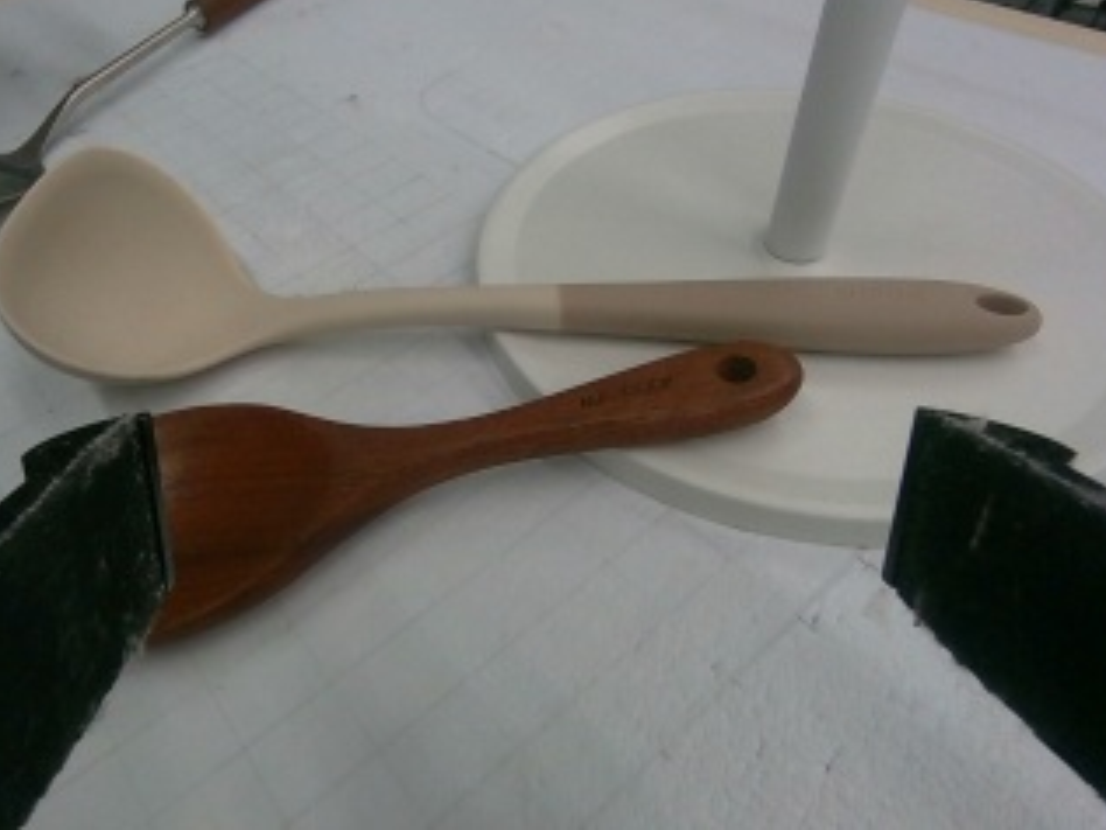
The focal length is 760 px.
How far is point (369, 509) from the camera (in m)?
0.191
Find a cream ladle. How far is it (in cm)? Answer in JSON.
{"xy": [127, 295], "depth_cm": 24.4}
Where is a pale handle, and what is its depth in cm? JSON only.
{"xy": [813, 313], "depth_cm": 21.0}
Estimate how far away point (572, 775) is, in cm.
16.2
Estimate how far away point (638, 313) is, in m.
0.219
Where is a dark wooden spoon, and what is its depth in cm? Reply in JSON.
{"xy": [278, 474], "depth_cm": 19.9}
